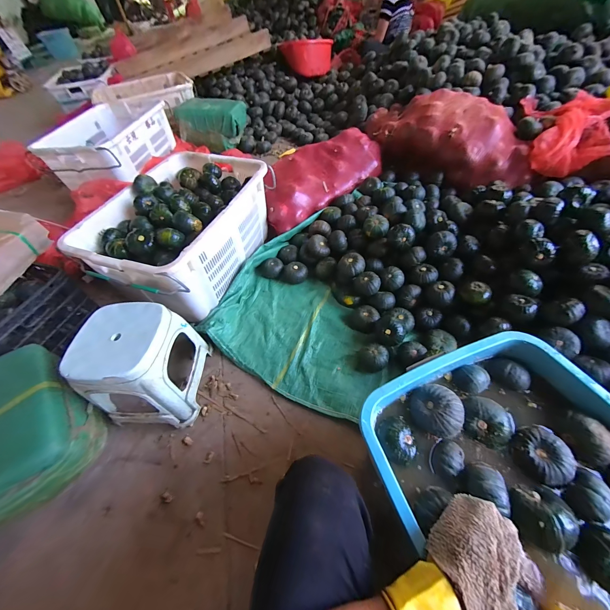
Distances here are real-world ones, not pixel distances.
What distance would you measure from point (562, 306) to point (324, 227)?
32.57 inches

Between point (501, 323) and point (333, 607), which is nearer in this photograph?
point (333, 607)

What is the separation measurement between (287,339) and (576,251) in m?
0.940

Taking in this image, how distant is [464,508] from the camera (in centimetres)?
39.1

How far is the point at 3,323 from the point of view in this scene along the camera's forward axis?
735mm

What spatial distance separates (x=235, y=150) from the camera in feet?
5.257

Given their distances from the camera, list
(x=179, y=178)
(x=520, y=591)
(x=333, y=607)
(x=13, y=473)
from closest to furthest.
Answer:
(x=333, y=607) < (x=520, y=591) < (x=13, y=473) < (x=179, y=178)

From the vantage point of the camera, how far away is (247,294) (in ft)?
3.632

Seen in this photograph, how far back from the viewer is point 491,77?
50.91 inches

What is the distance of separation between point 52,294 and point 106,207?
13.31 inches

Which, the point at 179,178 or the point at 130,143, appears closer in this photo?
the point at 179,178

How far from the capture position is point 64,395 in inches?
26.32

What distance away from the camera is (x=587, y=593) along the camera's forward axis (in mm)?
393

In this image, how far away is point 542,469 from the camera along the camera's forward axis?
0.468 meters

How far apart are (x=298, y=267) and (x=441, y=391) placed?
71.2cm

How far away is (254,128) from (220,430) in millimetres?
2018

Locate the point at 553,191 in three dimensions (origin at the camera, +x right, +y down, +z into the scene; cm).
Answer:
(91.2, -41.6, 97.7)

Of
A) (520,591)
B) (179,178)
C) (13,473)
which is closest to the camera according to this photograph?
(520,591)

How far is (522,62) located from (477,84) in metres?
0.237

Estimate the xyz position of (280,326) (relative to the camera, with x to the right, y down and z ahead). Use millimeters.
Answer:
(-92, 80, 1004)

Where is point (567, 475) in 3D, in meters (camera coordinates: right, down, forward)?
(0.452, 0.293, 0.458)

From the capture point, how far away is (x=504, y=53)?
4.339 ft
